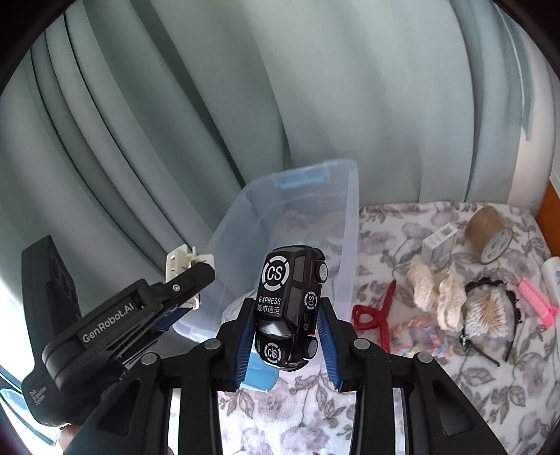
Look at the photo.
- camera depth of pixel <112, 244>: 216mm
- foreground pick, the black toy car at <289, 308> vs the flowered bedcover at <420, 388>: the flowered bedcover
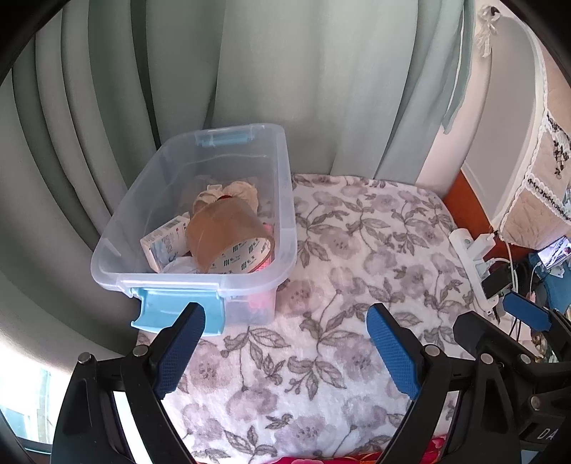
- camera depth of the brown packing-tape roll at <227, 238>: 197mm
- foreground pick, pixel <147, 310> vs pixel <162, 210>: pixel <147, 310>
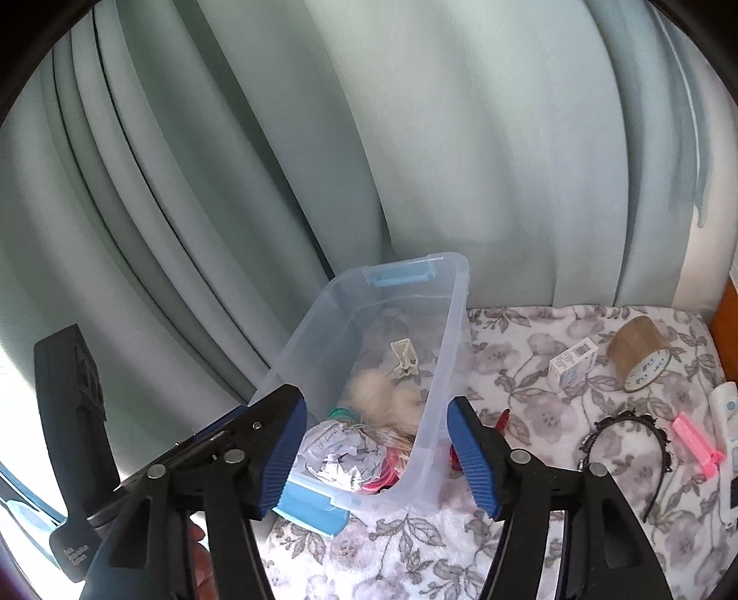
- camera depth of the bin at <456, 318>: 259mm
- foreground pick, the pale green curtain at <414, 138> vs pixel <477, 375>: the pale green curtain at <414, 138>
